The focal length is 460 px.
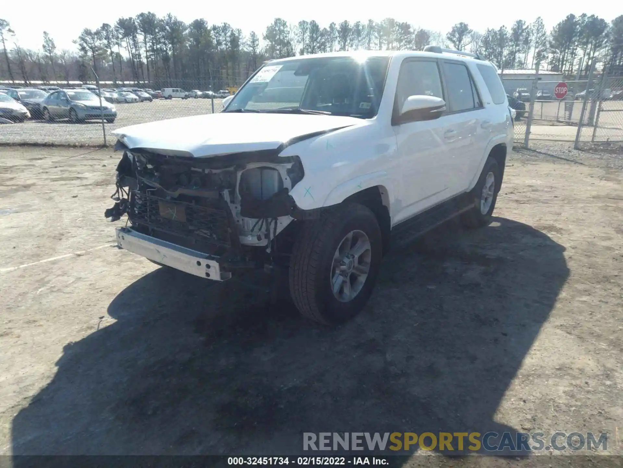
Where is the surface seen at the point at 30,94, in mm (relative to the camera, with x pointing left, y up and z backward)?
(16816, 8364, -27562)

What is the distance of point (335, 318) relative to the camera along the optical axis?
3.48 m

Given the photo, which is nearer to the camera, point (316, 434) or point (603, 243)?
point (316, 434)

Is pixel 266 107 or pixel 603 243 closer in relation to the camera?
pixel 266 107

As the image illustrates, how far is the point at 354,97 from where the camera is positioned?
155 inches

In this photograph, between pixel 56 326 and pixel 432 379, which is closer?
pixel 432 379

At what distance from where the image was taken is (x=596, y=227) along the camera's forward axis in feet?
19.6

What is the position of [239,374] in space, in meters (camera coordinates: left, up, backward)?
(0.47, -0.93, -3.03)

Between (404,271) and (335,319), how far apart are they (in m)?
1.45

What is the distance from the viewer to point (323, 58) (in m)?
4.46

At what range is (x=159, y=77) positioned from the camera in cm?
7388

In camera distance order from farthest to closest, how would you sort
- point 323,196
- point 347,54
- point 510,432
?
point 347,54 → point 323,196 → point 510,432

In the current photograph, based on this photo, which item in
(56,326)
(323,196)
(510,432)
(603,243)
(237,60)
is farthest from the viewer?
(237,60)

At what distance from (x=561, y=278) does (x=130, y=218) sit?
4.00 m

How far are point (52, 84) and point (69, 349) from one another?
239 feet

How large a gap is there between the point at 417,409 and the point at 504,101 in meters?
4.87

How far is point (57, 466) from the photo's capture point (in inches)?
90.8

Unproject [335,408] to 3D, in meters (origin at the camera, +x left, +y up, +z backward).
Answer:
(-0.14, -1.02, -2.71)

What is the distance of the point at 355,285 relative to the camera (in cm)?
372

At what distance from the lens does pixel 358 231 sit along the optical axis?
352cm

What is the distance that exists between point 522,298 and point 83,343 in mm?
3612

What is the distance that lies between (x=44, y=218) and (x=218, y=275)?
460 centimetres

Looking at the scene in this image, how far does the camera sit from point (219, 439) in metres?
2.48
